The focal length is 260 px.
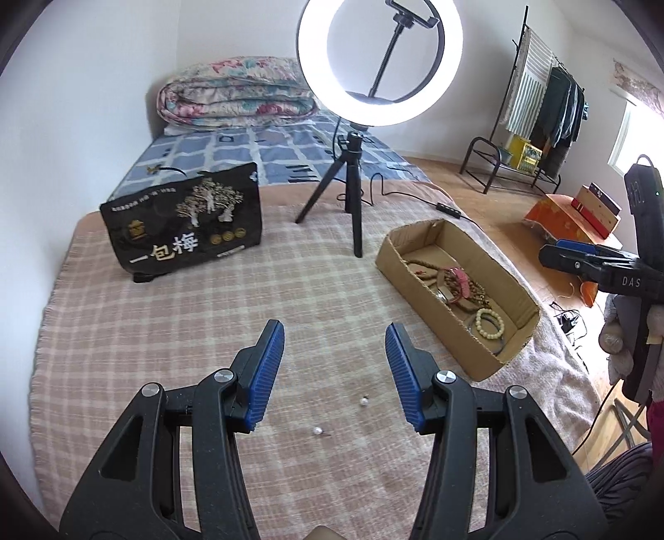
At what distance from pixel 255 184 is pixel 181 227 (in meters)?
0.124

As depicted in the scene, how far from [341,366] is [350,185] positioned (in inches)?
10.57

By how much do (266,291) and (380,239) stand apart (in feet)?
0.776

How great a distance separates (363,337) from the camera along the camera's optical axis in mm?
320

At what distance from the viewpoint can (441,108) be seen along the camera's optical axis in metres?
1.624

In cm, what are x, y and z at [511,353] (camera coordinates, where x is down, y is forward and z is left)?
(12.4, 26.8, -24.3)

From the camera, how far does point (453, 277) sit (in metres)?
0.400

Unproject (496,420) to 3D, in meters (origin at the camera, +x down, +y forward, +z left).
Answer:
(0.053, 0.060, -0.054)

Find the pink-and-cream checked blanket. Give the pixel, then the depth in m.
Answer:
(174, 332), 0.273 m

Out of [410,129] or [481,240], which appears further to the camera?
[410,129]

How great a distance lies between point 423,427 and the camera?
0.063 meters

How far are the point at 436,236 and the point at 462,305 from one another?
153 millimetres

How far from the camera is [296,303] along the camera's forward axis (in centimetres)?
34.2

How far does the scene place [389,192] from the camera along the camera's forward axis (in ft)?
2.041

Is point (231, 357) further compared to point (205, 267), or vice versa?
point (205, 267)

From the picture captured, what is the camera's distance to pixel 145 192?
252 millimetres

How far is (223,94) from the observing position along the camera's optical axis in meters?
0.811

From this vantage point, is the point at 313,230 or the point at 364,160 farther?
the point at 364,160
